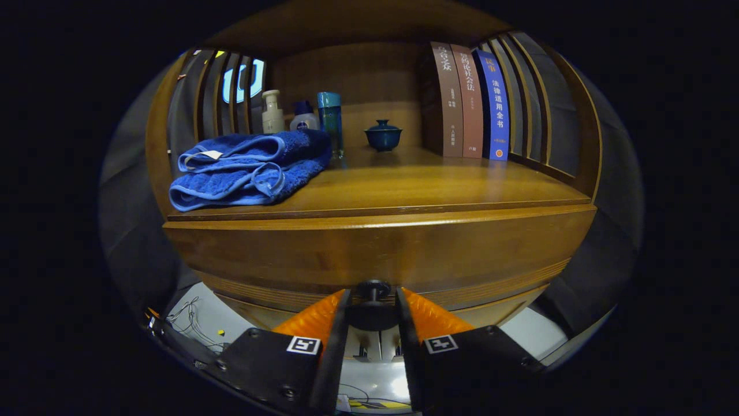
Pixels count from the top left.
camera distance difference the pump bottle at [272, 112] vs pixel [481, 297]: 5 inches
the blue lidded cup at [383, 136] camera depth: 12 inches
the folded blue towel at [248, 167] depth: 5 inches
